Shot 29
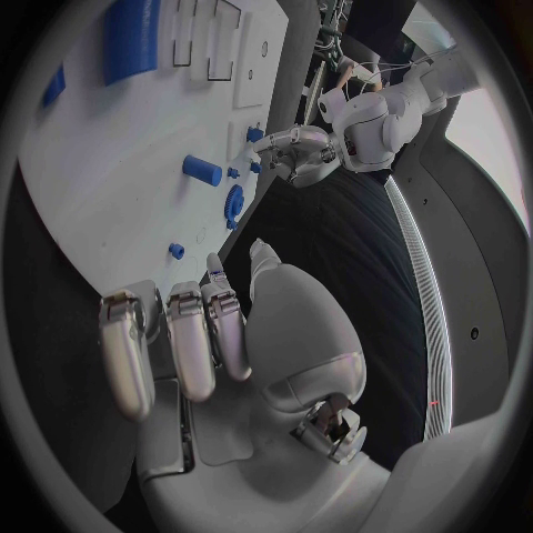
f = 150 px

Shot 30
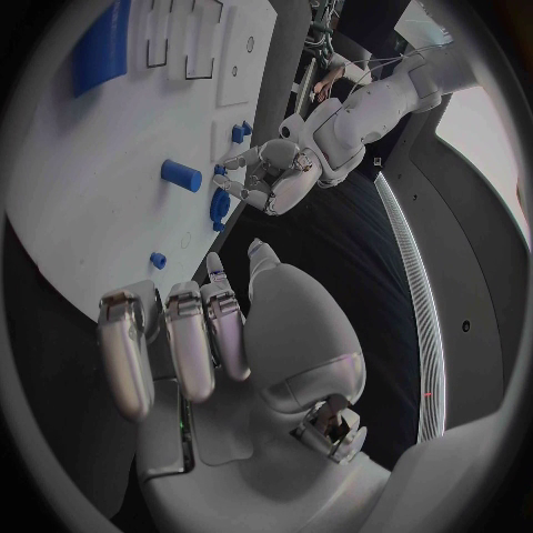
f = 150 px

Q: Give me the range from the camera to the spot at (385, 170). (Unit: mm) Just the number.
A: 1391
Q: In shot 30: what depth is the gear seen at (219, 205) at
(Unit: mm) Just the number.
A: 276
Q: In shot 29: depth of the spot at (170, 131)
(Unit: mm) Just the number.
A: 95
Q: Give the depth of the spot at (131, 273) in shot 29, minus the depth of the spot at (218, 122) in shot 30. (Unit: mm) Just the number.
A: -63
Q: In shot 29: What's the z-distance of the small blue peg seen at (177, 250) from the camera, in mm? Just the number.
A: 149
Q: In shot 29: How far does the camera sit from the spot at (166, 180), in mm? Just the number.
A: 112
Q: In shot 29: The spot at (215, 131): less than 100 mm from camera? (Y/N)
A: N.
